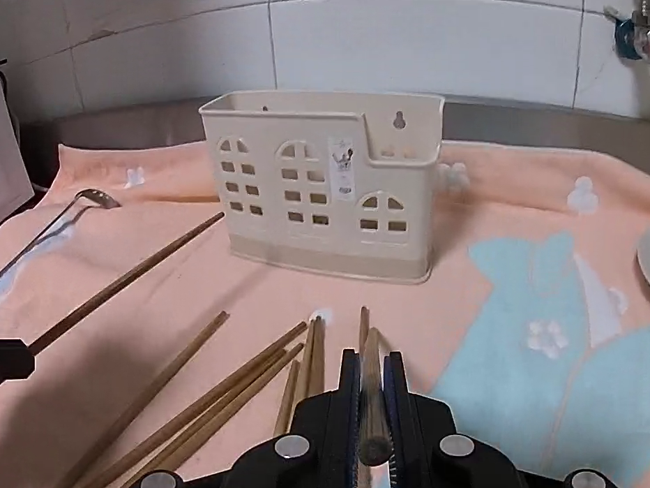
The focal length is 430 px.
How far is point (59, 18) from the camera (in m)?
0.432
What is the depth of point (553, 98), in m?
0.401
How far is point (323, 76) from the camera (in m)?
0.441
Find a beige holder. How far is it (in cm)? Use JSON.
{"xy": [322, 180], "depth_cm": 31.9}
